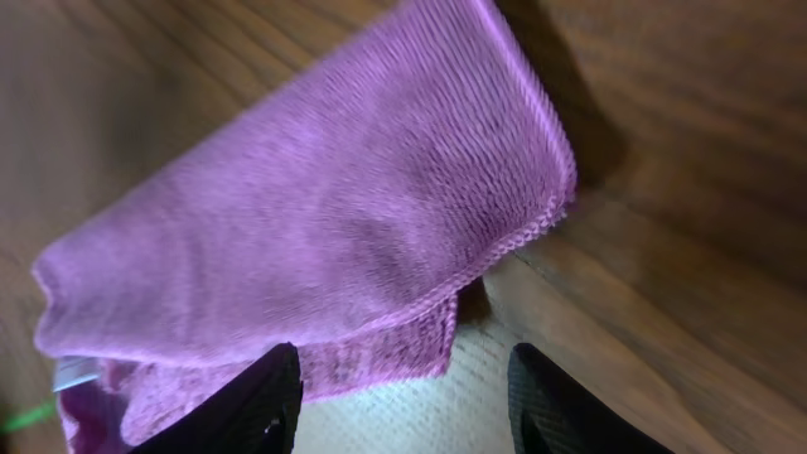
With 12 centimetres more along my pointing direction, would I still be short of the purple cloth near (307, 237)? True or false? False
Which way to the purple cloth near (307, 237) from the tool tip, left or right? Left
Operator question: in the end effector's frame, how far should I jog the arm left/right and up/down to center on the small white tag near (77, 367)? 17.8 centimetres to the left, then 9.3 centimetres down
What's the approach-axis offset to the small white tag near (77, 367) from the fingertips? Approximately 9.7 centimetres
